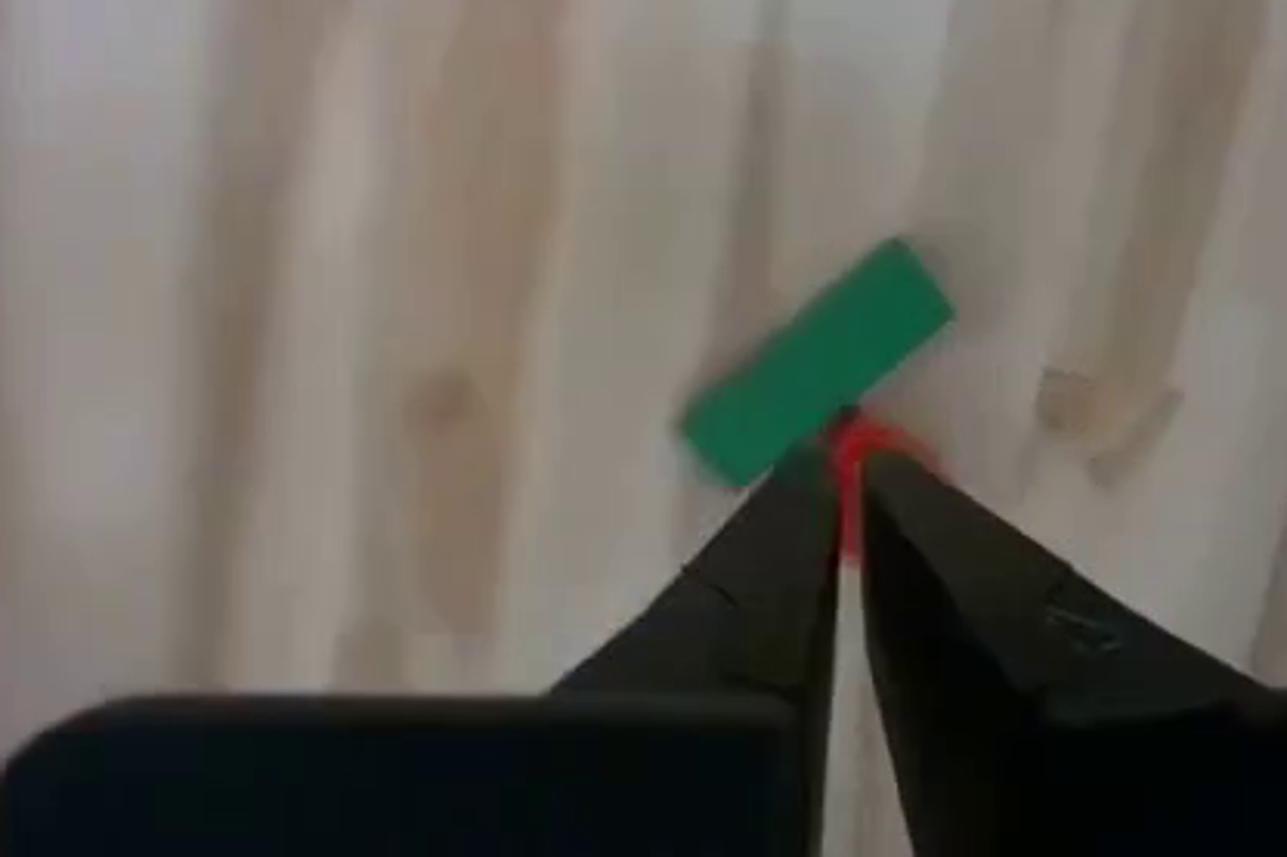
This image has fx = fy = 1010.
**Question:** Measure longest side of the green bar at (x=815, y=363). [m]
**Answer:** 0.076 metres

**Question:** need width of the green bar at (x=815, y=363)
[m]
**Answer:** 0.027 metres

**Question:** Quick one: depth of the green bar at (x=815, y=363)? [m]
**Answer:** 0.255 metres

